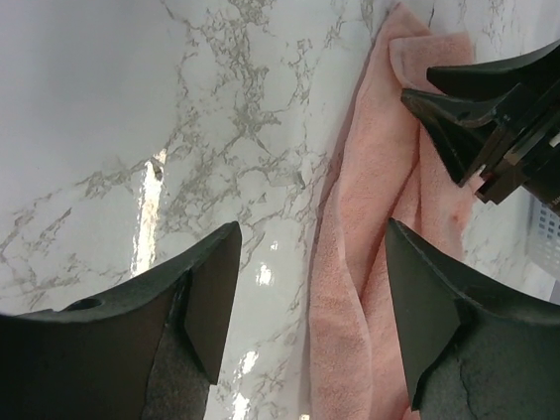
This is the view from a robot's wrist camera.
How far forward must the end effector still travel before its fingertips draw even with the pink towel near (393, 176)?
Still 13.2 centimetres.
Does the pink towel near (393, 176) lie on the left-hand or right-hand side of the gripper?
The answer is right.
